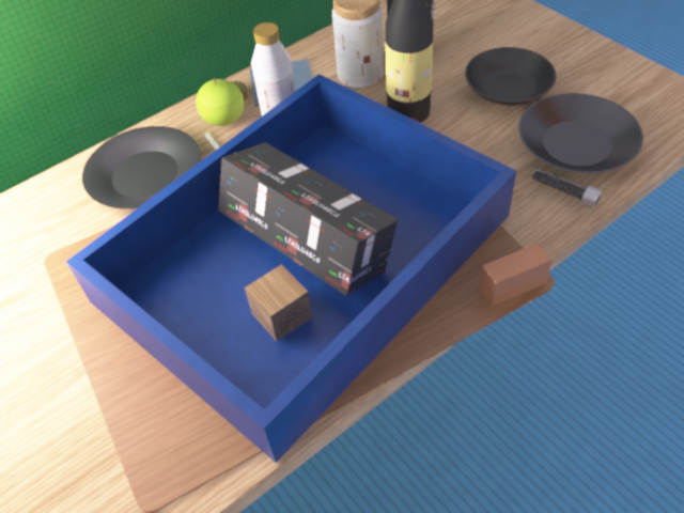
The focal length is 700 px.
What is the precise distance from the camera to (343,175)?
35.44 inches

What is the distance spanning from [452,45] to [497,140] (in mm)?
222

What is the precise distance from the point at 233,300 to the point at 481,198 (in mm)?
296

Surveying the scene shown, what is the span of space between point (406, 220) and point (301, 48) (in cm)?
39.8

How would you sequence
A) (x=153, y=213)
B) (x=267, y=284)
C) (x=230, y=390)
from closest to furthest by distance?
(x=230, y=390) → (x=267, y=284) → (x=153, y=213)

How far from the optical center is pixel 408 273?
0.704 m

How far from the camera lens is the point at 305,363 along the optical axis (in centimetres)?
72.9

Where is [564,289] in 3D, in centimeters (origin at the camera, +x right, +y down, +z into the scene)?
(60.9, 8.9, 191.9)

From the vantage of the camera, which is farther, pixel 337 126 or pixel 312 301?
pixel 337 126

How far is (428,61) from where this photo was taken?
35.01 inches

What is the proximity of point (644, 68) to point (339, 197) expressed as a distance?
532 mm

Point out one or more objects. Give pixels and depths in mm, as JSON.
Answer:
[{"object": "bottle", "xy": [271, 67], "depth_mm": 881}, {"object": "bowl", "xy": [510, 75], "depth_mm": 1008}, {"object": "jar", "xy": [358, 42], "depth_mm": 952}, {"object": "bolt", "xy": [569, 187], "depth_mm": 845}]

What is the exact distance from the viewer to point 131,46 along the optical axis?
41.83 inches

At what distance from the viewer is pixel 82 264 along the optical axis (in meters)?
0.740

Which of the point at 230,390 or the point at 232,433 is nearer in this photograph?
the point at 230,390

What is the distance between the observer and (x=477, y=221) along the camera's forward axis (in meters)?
0.767

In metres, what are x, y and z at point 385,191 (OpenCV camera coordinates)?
(0.054, -0.081, 0.877)

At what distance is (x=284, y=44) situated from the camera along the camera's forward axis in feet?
4.108
